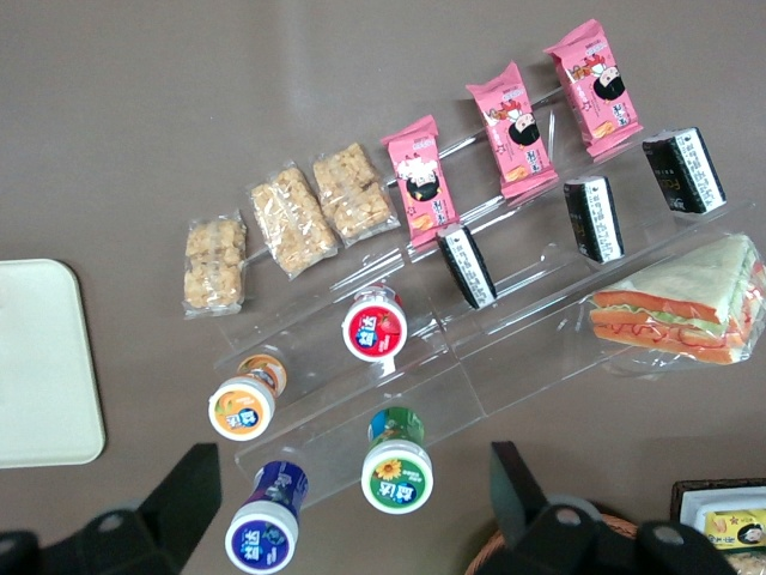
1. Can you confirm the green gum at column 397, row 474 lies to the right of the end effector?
Yep.
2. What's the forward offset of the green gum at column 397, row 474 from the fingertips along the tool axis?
18.1 centimetres.
